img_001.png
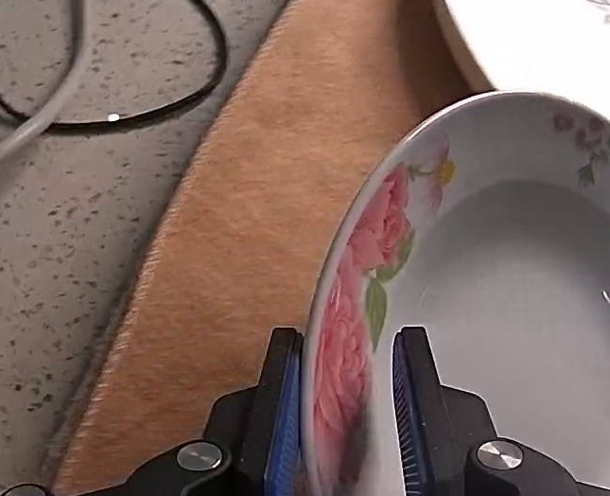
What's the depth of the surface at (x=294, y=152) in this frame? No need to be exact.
~20 cm.

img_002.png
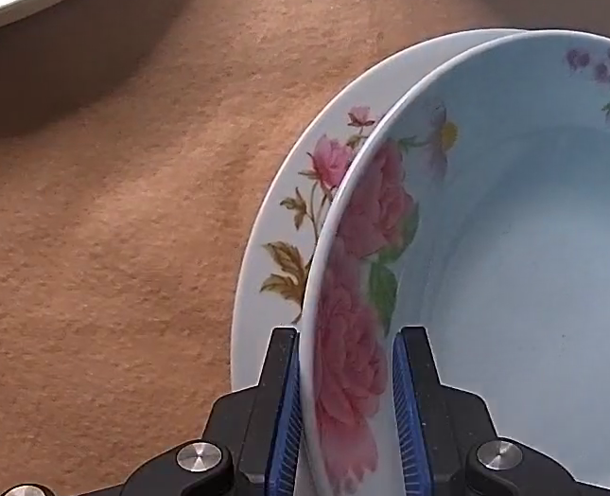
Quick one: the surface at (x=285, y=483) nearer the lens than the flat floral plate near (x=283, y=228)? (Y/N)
Y.

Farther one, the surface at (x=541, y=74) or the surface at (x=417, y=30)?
The surface at (x=417, y=30).

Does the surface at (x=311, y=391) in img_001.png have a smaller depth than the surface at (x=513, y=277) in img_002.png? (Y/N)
Y.

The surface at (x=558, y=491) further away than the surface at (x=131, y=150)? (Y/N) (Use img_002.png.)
N.

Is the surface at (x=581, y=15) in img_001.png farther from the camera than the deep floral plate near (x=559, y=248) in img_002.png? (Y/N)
Y.

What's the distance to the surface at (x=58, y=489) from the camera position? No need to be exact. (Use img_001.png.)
~14 cm.

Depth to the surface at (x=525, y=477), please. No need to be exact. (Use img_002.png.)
~7 cm.

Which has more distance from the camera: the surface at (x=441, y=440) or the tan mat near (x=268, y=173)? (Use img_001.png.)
The tan mat near (x=268, y=173).

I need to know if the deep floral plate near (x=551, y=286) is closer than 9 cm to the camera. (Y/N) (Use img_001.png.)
N.

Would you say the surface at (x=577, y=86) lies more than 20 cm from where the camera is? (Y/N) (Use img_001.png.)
Y.

